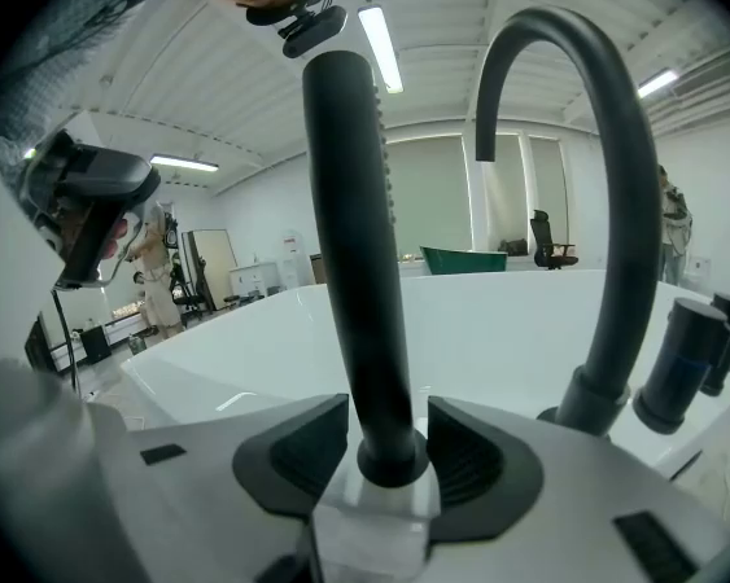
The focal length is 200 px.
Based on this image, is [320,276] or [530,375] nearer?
[530,375]

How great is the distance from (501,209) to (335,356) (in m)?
3.804

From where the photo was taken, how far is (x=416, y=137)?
3.007 meters

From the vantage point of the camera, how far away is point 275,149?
342.6cm

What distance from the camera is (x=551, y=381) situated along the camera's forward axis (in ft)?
1.922

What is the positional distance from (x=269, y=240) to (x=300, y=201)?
3.845ft

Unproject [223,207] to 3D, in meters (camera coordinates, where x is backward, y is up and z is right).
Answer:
(-4.411, 2.218, -3.760)

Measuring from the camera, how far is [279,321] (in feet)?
2.482

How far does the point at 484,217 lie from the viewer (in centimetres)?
303.1

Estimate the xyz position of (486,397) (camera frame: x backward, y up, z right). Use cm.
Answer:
(-68.0, -45.6, 52.0)

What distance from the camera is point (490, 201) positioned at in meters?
2.964

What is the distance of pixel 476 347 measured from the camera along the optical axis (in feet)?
2.370

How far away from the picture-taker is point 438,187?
3.206m

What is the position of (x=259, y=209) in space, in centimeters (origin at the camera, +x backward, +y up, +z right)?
(-411.6, 191.0, -245.0)

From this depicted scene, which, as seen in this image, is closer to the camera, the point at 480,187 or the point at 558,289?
the point at 558,289

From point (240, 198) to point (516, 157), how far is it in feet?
19.884

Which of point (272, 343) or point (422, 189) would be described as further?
point (422, 189)

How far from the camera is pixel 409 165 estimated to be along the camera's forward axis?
3.224m

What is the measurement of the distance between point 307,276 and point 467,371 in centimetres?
386.3

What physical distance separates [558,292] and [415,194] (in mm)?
3291

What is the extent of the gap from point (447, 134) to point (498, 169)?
3.700 ft
